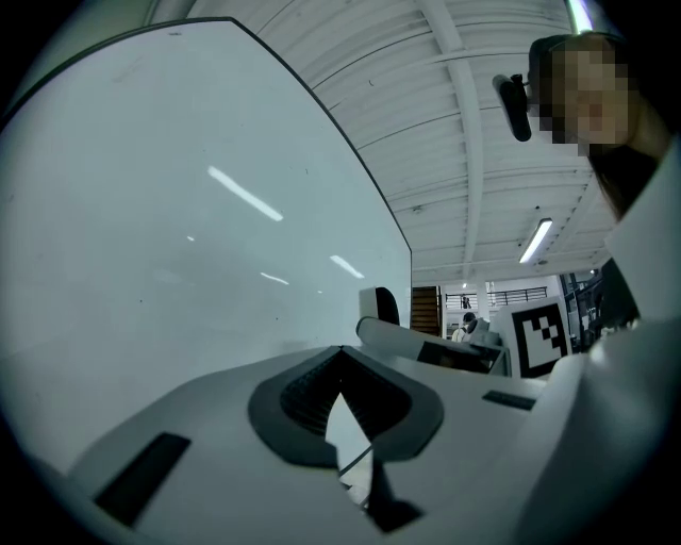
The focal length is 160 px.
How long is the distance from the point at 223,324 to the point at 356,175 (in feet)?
1.525

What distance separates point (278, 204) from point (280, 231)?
3.9cm

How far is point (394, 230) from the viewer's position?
66.2 centimetres

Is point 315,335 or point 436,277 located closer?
point 315,335

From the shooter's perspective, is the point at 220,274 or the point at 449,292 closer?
the point at 220,274

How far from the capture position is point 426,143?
4.015 feet

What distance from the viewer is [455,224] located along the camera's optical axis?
213.3 centimetres

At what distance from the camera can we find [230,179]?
15.2 cm

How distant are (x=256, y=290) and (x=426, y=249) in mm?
3309

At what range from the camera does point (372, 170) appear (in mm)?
1649

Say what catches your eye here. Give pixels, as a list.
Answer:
- whiteboard (161, 213)

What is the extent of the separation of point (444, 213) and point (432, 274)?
2.181 metres

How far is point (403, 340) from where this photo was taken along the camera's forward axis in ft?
0.415

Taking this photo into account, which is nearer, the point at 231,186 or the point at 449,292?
the point at 231,186

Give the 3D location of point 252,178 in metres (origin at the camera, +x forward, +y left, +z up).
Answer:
(0.176, 0.115, 0.120)

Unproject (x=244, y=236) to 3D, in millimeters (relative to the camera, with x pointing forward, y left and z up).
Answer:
(167, 112, 40)

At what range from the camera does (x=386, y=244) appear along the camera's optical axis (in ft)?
1.846

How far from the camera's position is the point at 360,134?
4.104ft
